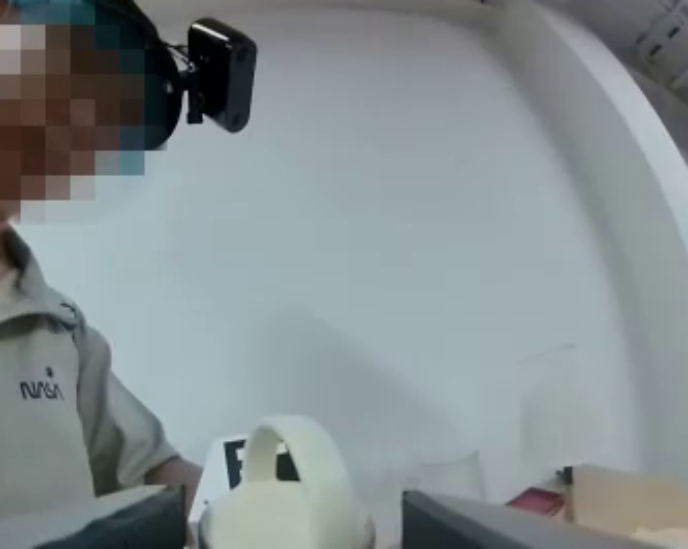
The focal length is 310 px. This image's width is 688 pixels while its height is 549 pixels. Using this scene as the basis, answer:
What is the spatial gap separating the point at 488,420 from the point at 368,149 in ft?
2.439

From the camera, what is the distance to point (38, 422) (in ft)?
0.466

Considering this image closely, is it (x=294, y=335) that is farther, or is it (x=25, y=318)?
(x=294, y=335)

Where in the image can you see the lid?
[275, 483]

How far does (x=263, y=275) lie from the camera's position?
26.16 inches

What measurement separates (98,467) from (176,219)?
1.864 ft

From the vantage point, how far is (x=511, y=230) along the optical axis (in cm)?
86.9

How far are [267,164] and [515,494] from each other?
102.2 centimetres

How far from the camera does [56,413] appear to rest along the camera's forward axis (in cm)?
16.3

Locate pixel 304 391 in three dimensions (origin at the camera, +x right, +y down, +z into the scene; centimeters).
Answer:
(-7.6, 23.5, 59.6)

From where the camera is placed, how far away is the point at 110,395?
0.267 metres

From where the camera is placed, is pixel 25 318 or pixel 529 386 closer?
pixel 25 318

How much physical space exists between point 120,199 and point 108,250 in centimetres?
14.1

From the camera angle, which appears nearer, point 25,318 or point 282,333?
point 25,318

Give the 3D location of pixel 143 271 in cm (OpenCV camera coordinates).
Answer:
(-43.8, -2.3, 60.9)

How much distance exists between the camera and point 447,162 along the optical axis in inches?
35.42

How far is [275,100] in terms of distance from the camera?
0.857m

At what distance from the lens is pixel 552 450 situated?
380mm
